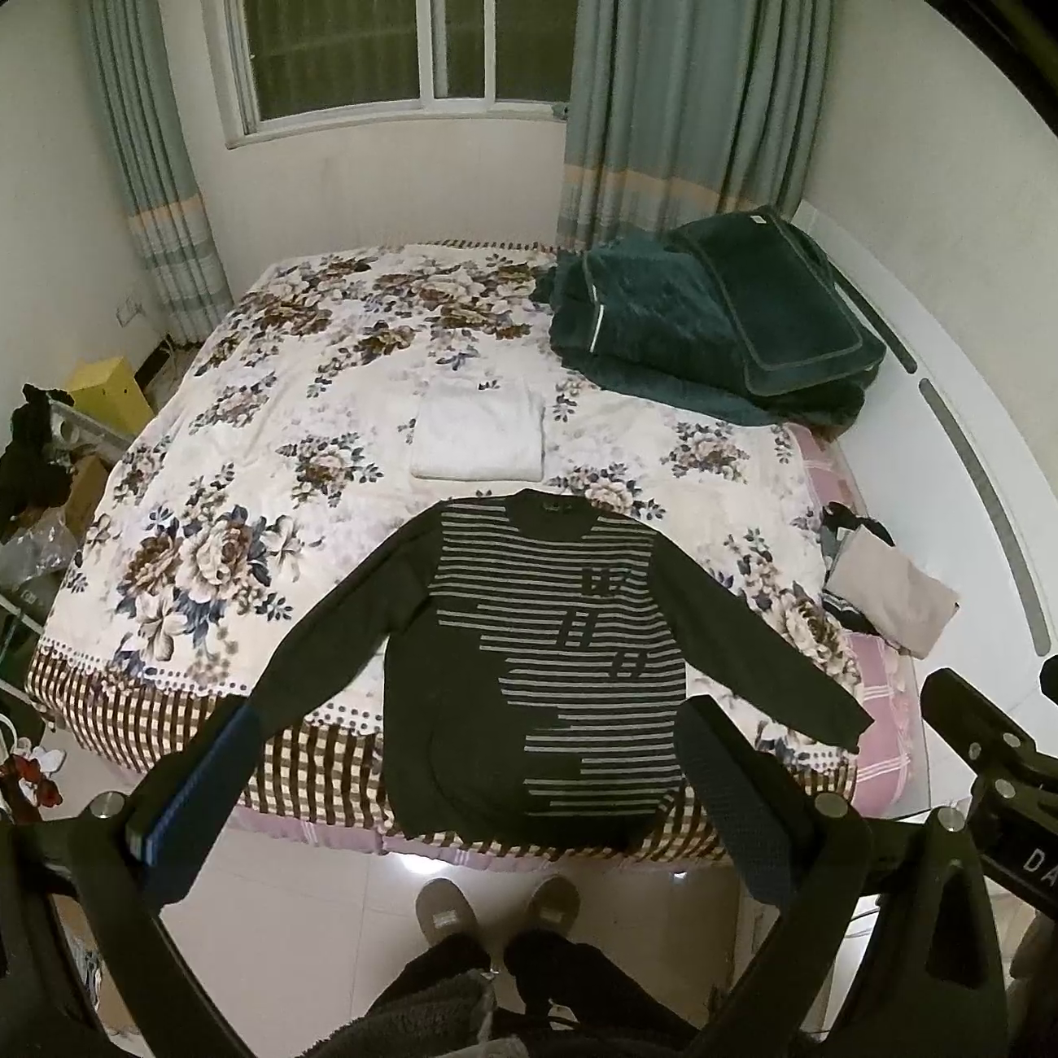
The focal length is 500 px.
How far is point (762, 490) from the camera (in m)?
0.967
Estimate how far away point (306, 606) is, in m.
0.808
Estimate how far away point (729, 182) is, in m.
1.226
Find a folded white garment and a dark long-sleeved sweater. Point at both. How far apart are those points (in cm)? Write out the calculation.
Folded white garment: at (479, 432), depth ~ 97.8 cm
Dark long-sleeved sweater: at (544, 652), depth ~ 77.1 cm
Offset in the image plane ~ 40.6 cm
Depth offset = 97.8 - 77.1 = 20.7 cm
Distance = sqrt(offset in the image plane**2 + depth offset**2) = sqrt(40.6**2 + 20.7**2) = 45.6 cm
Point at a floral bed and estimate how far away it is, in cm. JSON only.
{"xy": [268, 505], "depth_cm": 92.1}
